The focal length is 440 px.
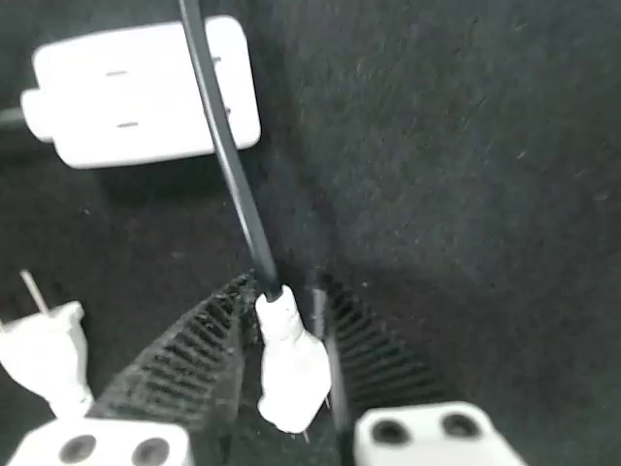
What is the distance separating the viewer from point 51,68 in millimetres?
101

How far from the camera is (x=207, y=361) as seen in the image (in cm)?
9.5

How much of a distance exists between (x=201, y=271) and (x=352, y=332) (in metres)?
0.049

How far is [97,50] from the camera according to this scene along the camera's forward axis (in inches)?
3.95

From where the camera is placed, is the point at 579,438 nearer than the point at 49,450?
No

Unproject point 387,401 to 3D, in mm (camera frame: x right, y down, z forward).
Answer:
(16, 33, 83)

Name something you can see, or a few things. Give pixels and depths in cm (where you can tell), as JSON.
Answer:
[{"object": "loose plug", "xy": [44, 354], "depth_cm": 13.0}, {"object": "thin black cord", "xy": [222, 156]}, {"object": "small white held plug", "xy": [288, 374], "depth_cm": 11.6}]

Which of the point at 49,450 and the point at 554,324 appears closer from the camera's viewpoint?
the point at 49,450

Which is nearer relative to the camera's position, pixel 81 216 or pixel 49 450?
pixel 49 450

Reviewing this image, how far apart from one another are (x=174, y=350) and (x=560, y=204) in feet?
0.357

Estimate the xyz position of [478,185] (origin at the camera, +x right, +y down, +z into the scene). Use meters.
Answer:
(0.048, -0.012, 0.123)

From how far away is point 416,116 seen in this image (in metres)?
0.120

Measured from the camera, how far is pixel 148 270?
0.127m

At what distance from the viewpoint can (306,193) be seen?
12.4 centimetres

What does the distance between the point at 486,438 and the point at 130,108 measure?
9.8 cm

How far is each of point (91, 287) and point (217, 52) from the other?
7.6 cm

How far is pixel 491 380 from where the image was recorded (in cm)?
13.2

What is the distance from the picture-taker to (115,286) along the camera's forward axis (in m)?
0.128
